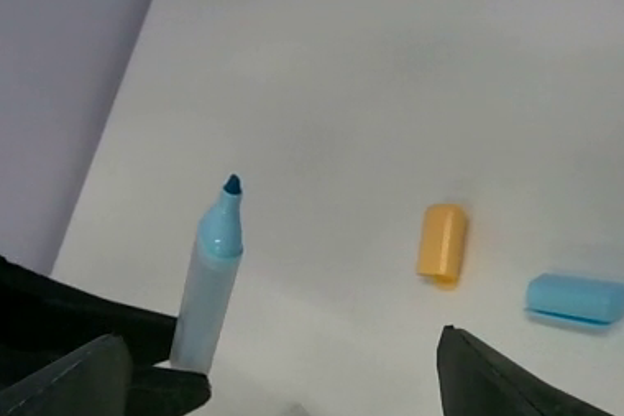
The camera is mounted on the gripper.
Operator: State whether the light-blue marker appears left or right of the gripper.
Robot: left
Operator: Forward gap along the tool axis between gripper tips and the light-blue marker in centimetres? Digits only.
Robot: 6.0
